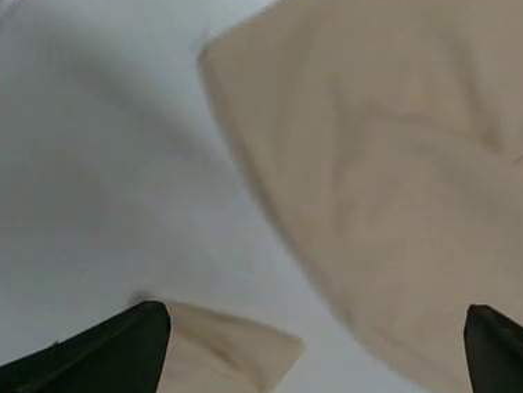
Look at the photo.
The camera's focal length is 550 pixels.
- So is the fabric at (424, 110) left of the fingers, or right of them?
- right
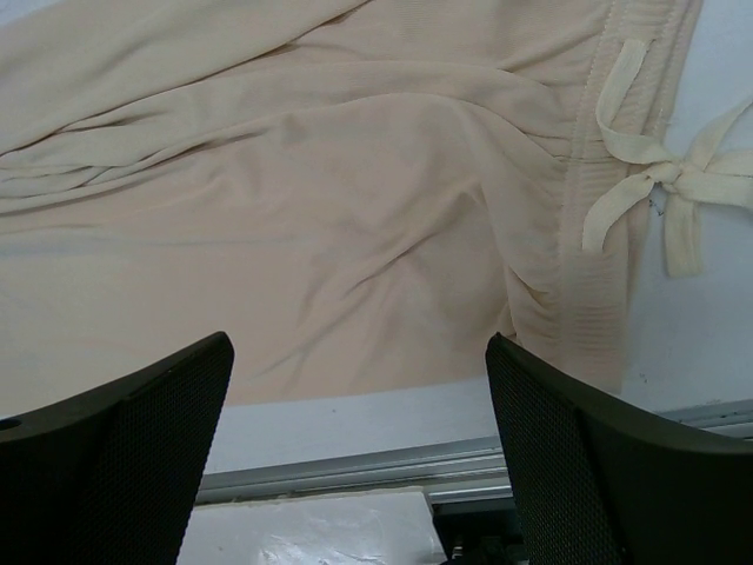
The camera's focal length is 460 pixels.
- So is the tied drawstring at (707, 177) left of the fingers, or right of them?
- right
